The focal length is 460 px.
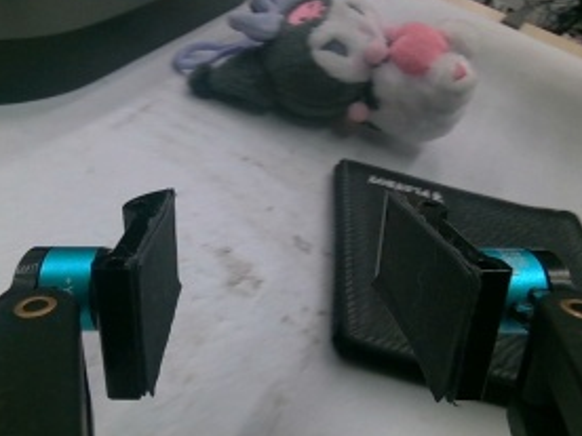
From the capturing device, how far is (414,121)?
0.218 m

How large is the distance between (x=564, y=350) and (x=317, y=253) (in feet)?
0.377

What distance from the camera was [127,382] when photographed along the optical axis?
0.076 meters

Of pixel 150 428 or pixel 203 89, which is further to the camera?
pixel 203 89

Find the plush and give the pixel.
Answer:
(340, 68)

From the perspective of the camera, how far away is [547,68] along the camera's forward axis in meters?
0.405

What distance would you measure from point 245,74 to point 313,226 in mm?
84

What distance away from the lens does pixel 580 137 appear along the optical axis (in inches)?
12.70

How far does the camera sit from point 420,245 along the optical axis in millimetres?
94

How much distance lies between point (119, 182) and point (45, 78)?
0.064m

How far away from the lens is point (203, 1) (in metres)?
0.272

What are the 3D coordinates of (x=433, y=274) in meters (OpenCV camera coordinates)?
(0.026, 0.011, 0.088)

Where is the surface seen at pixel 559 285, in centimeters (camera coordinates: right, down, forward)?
(4.6, 1.2, 8.4)

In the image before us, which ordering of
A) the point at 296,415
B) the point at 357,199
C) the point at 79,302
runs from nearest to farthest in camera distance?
the point at 79,302, the point at 296,415, the point at 357,199

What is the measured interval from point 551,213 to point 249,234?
0.494 feet

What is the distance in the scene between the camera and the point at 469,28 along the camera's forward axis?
22.0 cm

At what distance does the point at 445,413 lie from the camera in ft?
0.478

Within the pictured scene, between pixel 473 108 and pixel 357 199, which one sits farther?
pixel 473 108
